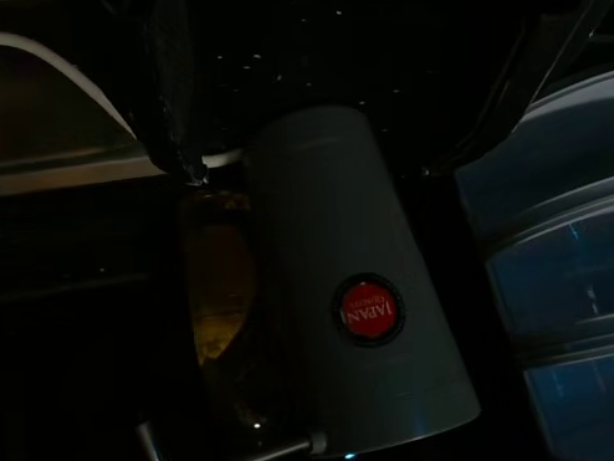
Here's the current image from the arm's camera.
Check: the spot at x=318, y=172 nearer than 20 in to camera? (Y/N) Y
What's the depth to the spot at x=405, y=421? Close to 11.7 in.
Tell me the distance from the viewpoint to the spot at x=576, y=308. Depth: 16.2 in.
